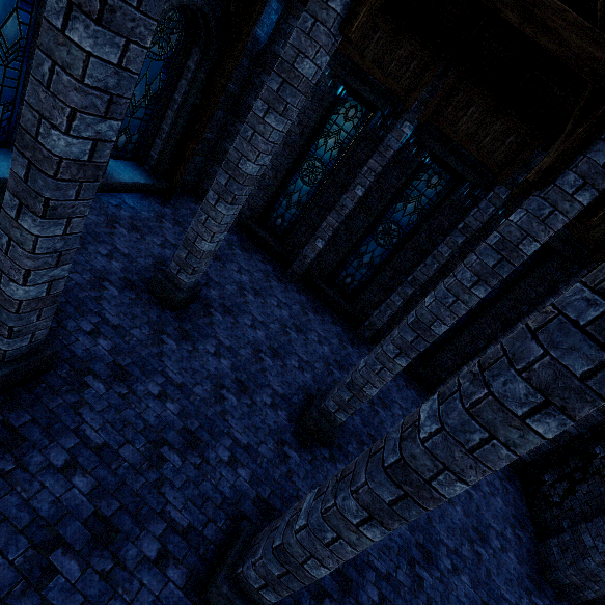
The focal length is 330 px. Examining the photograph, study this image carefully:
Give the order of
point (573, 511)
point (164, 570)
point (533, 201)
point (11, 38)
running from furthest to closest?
point (573, 511)
point (11, 38)
point (533, 201)
point (164, 570)

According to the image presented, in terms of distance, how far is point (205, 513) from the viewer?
14.7 feet

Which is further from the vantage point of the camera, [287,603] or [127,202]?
[127,202]

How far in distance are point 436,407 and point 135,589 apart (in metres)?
3.68

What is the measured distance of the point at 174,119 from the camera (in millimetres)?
8355

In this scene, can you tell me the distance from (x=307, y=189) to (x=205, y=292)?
4834 mm

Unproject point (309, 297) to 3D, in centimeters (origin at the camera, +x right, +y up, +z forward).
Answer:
(24, 19, 1084)

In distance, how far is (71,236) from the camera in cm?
332

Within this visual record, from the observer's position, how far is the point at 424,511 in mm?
2520

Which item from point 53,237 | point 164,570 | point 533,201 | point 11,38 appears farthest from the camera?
point 11,38

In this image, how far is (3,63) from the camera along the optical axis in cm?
535

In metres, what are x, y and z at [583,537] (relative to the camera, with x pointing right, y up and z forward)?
(6.26, -5.20, 7.40)

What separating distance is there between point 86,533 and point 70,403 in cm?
160

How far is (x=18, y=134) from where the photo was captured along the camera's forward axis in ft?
8.90

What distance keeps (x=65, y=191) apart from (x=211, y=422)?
392cm

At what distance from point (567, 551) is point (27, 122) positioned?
11.8 m

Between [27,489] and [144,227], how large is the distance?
6.12 m

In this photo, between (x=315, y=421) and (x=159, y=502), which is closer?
(x=159, y=502)

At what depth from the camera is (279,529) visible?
135 inches

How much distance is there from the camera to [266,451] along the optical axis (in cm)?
568

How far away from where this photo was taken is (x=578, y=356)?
72.9 inches

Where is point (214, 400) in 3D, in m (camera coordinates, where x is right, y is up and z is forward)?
(-1.53, -1.68, 5.82)
